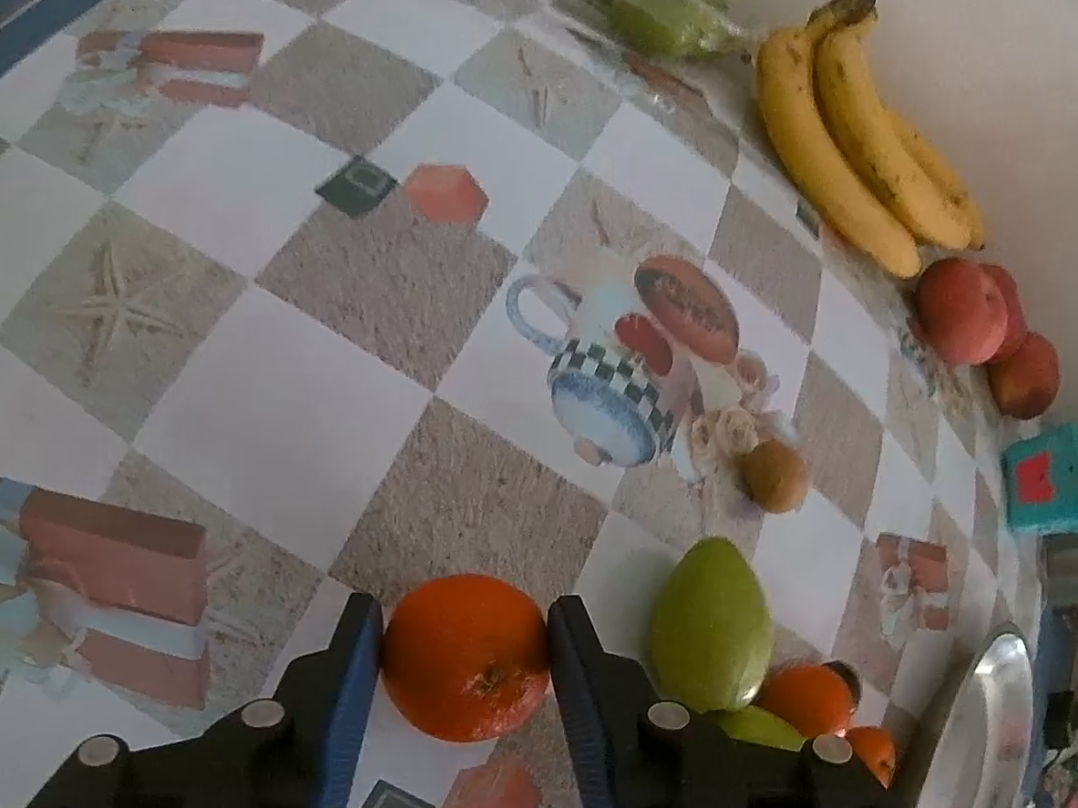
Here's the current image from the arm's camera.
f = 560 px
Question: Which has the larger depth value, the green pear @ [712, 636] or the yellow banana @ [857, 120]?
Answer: The yellow banana.

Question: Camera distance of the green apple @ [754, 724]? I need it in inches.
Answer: 5.5 inches.

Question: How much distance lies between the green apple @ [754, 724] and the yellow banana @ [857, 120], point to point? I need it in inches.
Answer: 11.9 inches.

